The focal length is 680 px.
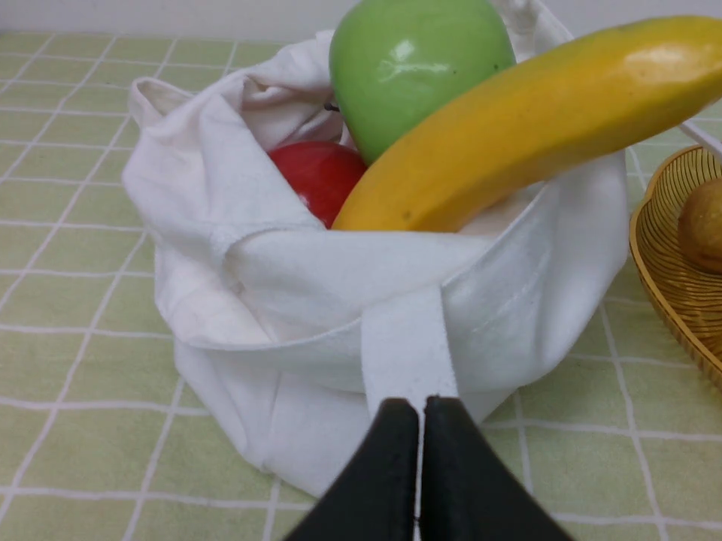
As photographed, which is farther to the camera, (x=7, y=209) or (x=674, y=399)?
(x=7, y=209)

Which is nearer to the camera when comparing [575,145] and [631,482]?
[575,145]

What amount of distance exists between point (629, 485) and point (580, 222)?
4.80 inches

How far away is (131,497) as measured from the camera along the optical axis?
0.849ft

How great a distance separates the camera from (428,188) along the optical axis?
0.588 feet

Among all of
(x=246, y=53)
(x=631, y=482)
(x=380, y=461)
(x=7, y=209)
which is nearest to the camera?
(x=380, y=461)

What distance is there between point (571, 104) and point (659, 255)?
0.221 metres

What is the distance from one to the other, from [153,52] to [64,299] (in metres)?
0.277

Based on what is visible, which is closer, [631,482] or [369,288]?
[369,288]

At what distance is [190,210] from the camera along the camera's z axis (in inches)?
8.93

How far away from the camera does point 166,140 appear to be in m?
0.249

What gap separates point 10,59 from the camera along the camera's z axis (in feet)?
1.737

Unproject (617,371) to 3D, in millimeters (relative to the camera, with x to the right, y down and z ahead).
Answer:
(117, 46, 302)

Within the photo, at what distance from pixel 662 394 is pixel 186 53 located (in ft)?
1.414

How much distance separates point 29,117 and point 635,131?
1.406 ft

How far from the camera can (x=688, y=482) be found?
0.858 feet

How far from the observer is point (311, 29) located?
1.832ft

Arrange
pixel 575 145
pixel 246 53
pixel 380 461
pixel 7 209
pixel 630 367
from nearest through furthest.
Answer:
pixel 380 461, pixel 575 145, pixel 630 367, pixel 7 209, pixel 246 53

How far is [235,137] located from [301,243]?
67 mm

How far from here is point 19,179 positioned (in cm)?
41.4

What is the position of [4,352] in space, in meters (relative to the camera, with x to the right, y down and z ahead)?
(-0.156, 0.036, 0.312)

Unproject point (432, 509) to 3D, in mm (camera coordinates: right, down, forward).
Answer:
(10, 33, 93)

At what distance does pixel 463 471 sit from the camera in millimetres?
88
